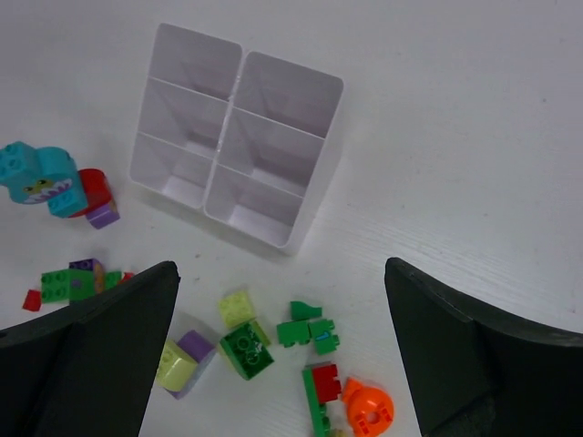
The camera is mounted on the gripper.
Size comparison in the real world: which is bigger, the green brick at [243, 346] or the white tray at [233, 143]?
the white tray

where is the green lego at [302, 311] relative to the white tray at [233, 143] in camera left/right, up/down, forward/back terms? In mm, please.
69 mm to the right, 172 mm down, 18 mm forward

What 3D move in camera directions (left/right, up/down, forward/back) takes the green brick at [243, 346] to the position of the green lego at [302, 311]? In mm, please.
59 mm to the right, 30 mm up, 20 mm forward

